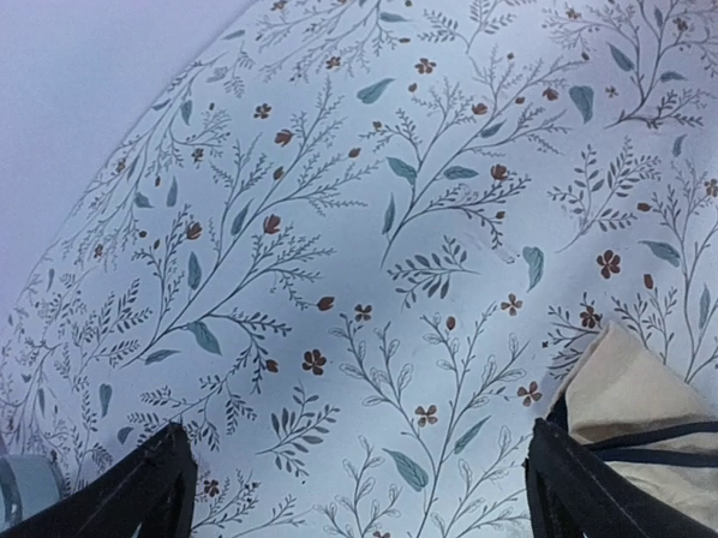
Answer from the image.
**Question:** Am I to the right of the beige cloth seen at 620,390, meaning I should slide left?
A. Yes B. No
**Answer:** B.

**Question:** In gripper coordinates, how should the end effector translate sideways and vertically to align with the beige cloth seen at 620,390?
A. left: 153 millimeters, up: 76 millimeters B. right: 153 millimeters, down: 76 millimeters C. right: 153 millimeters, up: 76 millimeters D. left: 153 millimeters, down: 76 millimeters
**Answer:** B.

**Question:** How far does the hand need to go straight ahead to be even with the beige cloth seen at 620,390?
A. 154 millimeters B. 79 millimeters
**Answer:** B.

